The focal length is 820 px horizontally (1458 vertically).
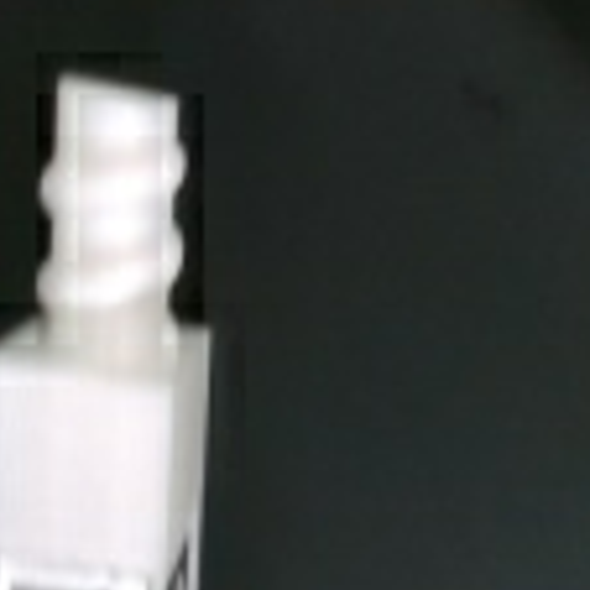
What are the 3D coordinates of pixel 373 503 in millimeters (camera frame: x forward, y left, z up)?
(170, -16, -24)

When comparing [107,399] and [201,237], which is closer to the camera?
[107,399]

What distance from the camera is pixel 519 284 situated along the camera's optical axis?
0.535 ft

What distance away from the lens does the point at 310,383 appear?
0.169 meters

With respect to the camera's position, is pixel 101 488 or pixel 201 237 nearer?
pixel 101 488

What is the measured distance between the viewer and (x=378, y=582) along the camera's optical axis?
17.1cm

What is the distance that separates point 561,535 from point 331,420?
50mm

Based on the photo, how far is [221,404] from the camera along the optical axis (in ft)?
0.563

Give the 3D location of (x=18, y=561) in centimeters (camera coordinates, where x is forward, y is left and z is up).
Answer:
(14.5, 4.5, -2.4)

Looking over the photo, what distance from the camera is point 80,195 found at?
14.5 cm

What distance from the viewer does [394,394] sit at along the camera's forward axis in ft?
0.550

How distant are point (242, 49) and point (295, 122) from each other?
13 millimetres

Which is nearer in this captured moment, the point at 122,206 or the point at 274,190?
the point at 122,206

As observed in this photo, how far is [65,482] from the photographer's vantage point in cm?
14.3

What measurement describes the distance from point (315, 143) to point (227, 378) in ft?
0.106

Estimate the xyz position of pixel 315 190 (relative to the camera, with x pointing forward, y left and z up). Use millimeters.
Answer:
(166, -4, 12)

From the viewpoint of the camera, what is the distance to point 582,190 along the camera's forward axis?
160mm

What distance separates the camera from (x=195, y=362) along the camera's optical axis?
6.27 inches

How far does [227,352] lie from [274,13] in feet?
0.129

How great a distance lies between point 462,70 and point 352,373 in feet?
0.135

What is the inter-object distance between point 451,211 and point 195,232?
0.168ft
